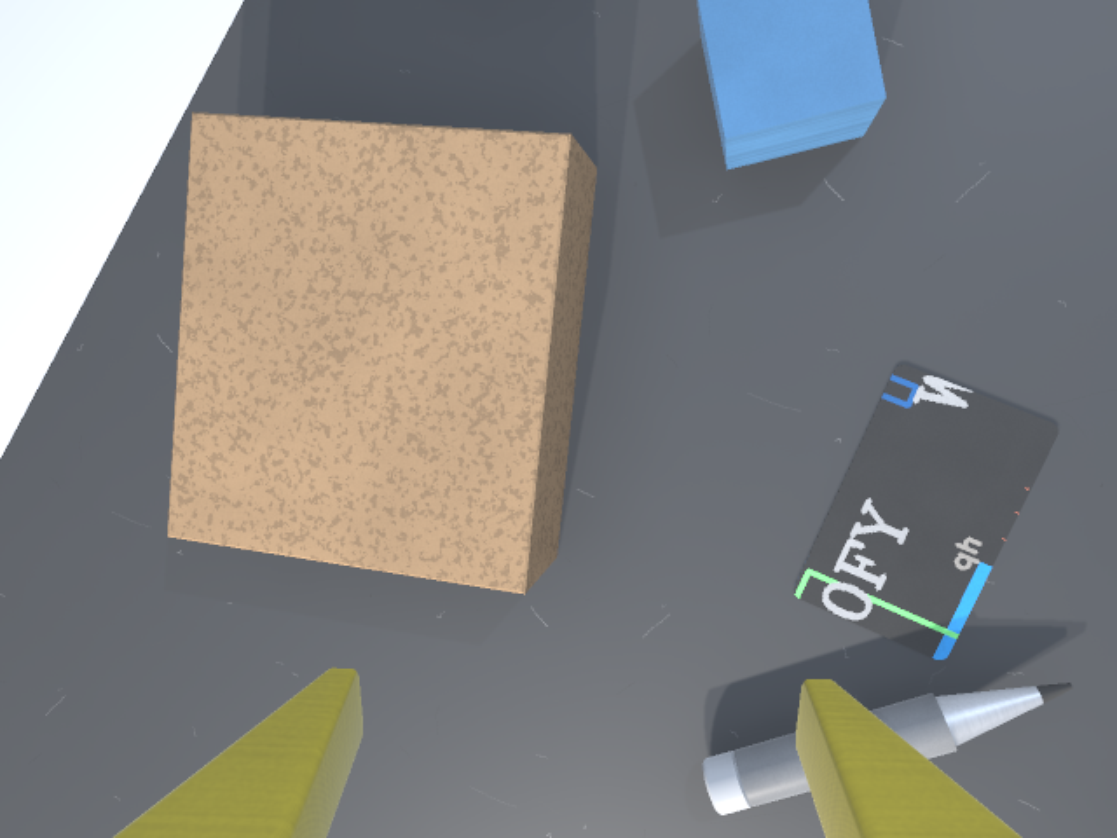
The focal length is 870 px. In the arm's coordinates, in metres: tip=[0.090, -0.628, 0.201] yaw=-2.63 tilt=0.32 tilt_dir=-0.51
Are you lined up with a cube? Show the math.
Cube: pixel (789, 74)
Going straight down, the gripper lands at: (671, 495)
Offset right in the image ≈ 0.033 m
Offset up in the image ≈ 0.128 m
Image right, in the arm's axes = (cos(yaw), sin(yaw)) = (cos(-2.63), sin(-2.63)) = (-0.872, -0.490)
Image up, in the arm's axes = (-sin(yaw), cos(yaw)) = (0.490, -0.872)
Move = offset right × image right + offset up × image up = 0.033 × (-0.872, -0.490) + 0.128 × (0.490, -0.872) = (0.034, -0.128) m
Goal = tip + move = (0.090, -0.628) + (0.034, -0.128) = (0.124, -0.756) m
Length of the move = √(0.034² + (-0.128)²) = 0.132 m
Lined up (within 0.02 m)? 0.132 ≥ 0.02, so no
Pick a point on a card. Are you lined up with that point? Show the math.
Card: pixel (924, 510)
Going straight down, the gripper lands at: (671, 495)
Offset right in the image ≈ 0.083 m
Offset up in the image ≈ -0.002 m
Image right, in the arm's axes = (cos(yaw), sin(yaw)) = (cos(-2.63), sin(-2.63)) = (-0.872, -0.490)
Image up, in the arm's axes = (-sin(yaw), cos(yaw)) = (0.490, -0.872)
Move = offset right × image right + offset up × image up = 0.083 × (-0.872, -0.490) + (-0.002) × (0.490, -0.872) = (-0.073, -0.039) m
Goal = tip + move = (0.090, -0.628) + (-0.073, -0.039) = (0.017, -0.667) m
Length of the move = √((-0.073)² + (-0.039)²) = 0.083 m
Lined up (within 0.02 m)? 0.083 ≥ 0.02, so no
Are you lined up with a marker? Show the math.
Marker: pixel (910, 718)
Going straight down, the gripper lands at: (671, 495)
Offset right in the image ≈ 0.079 m
Offset up in the image ≈ -0.066 m
Image right, in the arm's axes = (cos(yaw), sin(yaw)) = (cos(-2.63), sin(-2.63)) = (-0.872, -0.490)
Image up, in the arm's axes = (-sin(yaw), cos(yaw)) = (0.490, -0.872)
Move = offset right × image right + offset up × image up = 0.079 × (-0.872, -0.490) + (-0.066) × (0.490, -0.872) = (-0.101, 0.019) m
Goal = tip + move = (0.090, -0.628) + (-0.101, 0.019) = (-0.011, -0.609) m
Length of the move = √((-0.101)² + 0.019²) = 0.103 m
Lined up (within 0.02 m)? 0.103 ≥ 0.02, so no
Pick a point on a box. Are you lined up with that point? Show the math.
Box: pixel (379, 344)
Going straight down, the gripper lands at: (671, 495)
Offset right in the image ≈ -0.087 m
Offset up in the image ≈ 0.051 m
Image right, in the arm's axes = (cos(yaw), sin(yaw)) = (cos(-2.63), sin(-2.63)) = (-0.872, -0.490)
Image up, in the arm's axes = (-sin(yaw), cos(yaw)) = (0.490, -0.872)
Move = offset right × image right + offset up × image up = -0.087 × (-0.872, -0.490) + 0.051 × (0.490, -0.872) = (0.101, -0.002) m
Goal = tip + move = (0.090, -0.628) + (0.101, -0.002) = (0.191, -0.630) m
Length of the move = √(0.101² + (-0.002)²) = 0.101 m
Lined up (within 0.02 m)? 0.101 ≥ 0.02, so no
